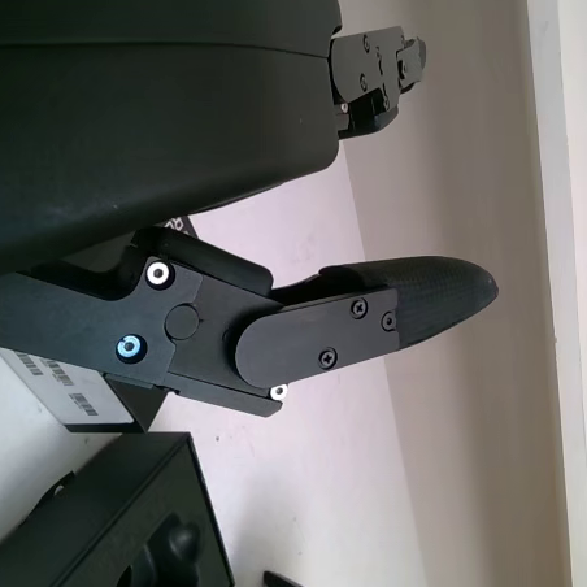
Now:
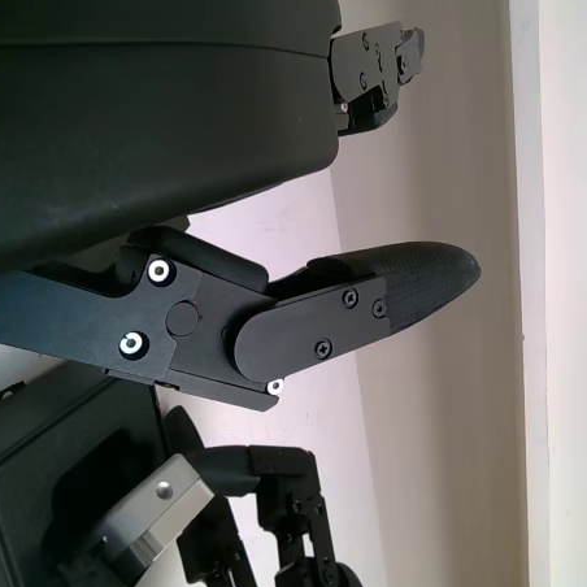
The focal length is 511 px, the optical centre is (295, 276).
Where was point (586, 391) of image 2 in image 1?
out of view
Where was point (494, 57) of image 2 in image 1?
[512, 61]
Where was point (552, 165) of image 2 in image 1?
[578, 166]
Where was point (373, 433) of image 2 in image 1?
[406, 439]
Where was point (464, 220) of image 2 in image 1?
[489, 226]
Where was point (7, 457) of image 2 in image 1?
[68, 574]
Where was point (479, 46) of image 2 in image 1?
[497, 50]
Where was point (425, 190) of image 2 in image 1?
[447, 198]
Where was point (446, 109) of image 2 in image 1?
[465, 116]
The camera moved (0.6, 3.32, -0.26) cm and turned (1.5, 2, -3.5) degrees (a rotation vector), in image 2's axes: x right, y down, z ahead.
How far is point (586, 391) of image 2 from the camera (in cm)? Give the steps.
Match in image 1: out of view, so can't triangulate
Depth by eye ≈ 58.3 cm
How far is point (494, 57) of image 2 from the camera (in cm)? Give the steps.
Match in image 1: (512, 61)
Lens distortion: small
With the camera's turn undone = (512, 61) rotated by (-1.5, -2, 3.5) degrees = (501, 92)
Shift in y = 92 - 57 = 35 px
Pixels from centre = 92 - 276 = -184 px
Depth = (focal length × move down - pixels from centre × move ahead) / shift = (511 × 3.32 - (-184) × (-0.26)) / 35 = (1696.52 - 47.84) / 35 = 1648.68 / 35 = 47.1 cm
